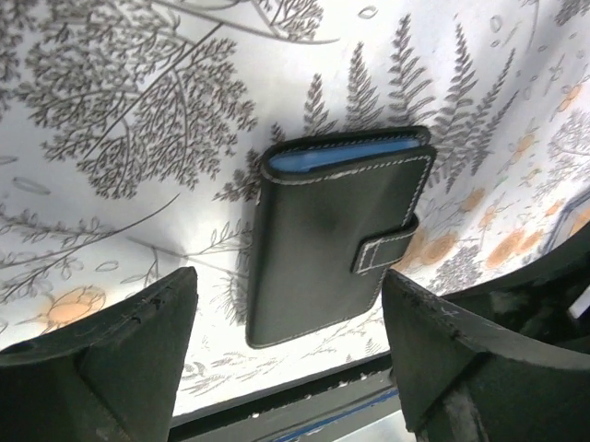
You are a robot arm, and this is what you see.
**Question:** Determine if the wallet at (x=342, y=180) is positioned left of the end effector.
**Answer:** Nope

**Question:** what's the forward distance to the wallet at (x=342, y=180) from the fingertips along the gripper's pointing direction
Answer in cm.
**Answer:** Approximately 1.8 cm

